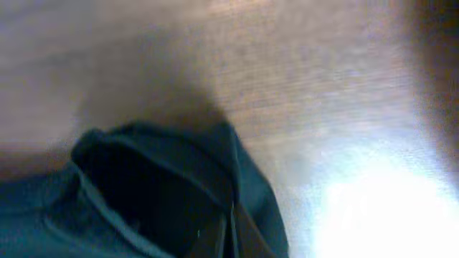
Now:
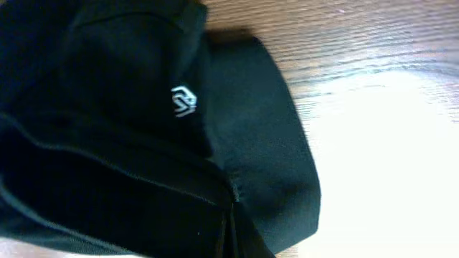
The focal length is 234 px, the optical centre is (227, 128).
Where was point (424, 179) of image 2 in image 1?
out of view
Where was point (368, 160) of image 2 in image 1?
out of view
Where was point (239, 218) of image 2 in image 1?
on the gripper
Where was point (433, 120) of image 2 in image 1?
out of view
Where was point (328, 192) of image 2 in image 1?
out of view
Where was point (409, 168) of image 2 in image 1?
out of view
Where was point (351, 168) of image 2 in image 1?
out of view
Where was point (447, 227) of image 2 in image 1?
out of view
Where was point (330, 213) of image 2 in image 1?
out of view
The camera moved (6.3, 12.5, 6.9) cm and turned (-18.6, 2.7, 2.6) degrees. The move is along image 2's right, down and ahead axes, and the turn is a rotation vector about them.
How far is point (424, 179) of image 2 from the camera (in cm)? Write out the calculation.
Match in image 1: out of view, so can't triangulate
Depth by eye ≈ 17.7 cm
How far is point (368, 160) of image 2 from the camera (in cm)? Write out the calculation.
Match in image 1: out of view, so can't triangulate
Depth by eye ≈ 17.4 cm
